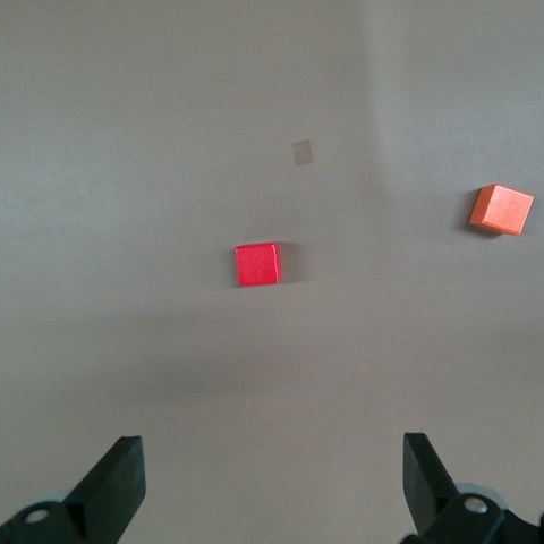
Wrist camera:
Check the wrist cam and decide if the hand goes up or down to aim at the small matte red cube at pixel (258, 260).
Head up to aim at the small matte red cube at pixel (258, 260).

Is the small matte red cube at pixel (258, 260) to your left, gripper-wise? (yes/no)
yes

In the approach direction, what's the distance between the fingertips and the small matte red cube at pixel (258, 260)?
That'd be 384 mm.

